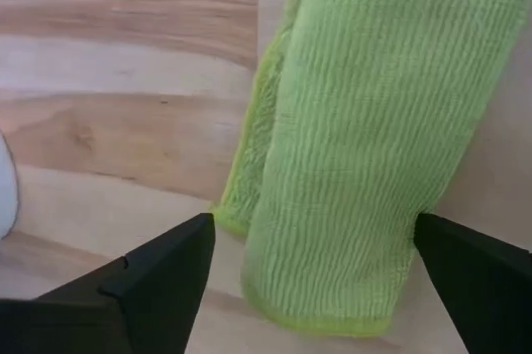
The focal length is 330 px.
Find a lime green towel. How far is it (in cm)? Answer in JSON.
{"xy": [383, 63], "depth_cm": 9.6}
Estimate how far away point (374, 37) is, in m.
0.10
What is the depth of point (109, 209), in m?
0.17
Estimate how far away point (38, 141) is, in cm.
18.2
